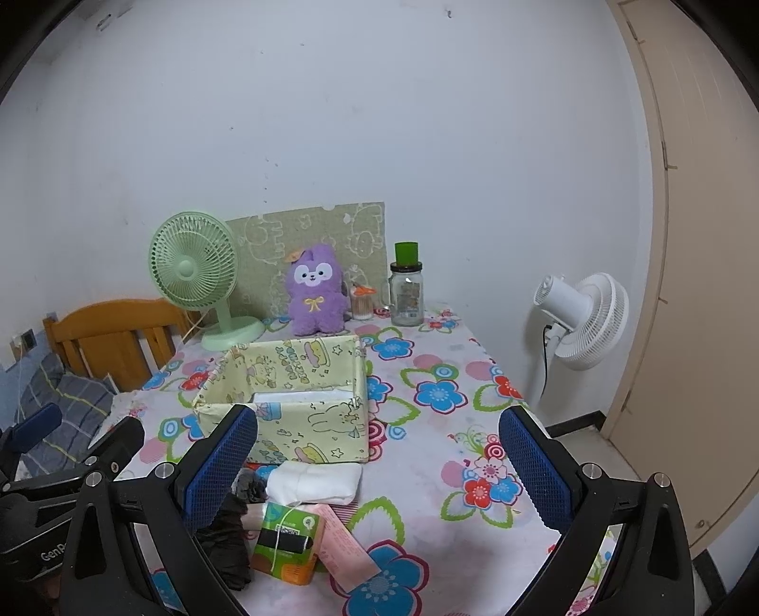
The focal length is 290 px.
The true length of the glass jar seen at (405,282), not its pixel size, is 139 millimeters.
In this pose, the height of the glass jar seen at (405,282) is 135 millimeters.
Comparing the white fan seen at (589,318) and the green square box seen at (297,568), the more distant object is the white fan.
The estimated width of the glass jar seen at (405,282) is 73 millimeters.
